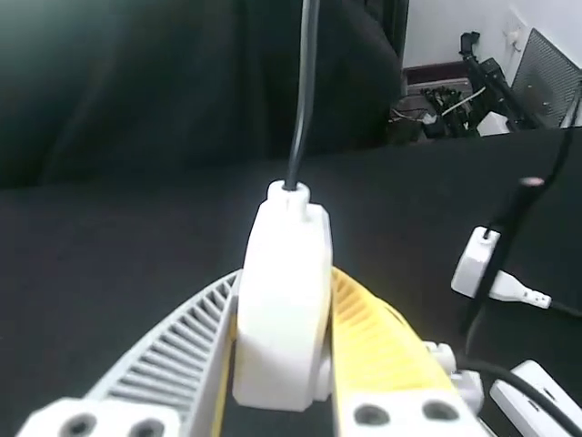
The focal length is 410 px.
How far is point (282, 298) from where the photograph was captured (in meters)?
0.107

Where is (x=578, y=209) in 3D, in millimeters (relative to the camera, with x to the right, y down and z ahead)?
(247, -3, 343)

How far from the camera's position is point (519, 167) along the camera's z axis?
38.2 centimetres

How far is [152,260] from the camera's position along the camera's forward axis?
36.0 cm

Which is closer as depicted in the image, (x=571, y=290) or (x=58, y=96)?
(x=571, y=290)

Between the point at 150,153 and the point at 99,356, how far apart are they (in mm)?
223

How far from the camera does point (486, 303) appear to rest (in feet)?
0.972

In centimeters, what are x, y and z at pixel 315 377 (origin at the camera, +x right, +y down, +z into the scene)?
(0.9, 4.4, 11.2)

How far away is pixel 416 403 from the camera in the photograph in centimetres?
7.4

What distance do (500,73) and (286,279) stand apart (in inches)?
54.91

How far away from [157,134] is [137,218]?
0.320ft

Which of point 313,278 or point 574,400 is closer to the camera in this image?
point 313,278

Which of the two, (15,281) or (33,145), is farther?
(33,145)

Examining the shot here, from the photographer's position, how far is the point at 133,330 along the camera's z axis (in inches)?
12.40

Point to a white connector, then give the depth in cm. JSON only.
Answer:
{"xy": [284, 301], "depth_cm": 10.7}

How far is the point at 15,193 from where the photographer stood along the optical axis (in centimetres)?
44.6

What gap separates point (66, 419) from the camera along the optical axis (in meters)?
0.068

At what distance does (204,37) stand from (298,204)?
32.9 centimetres
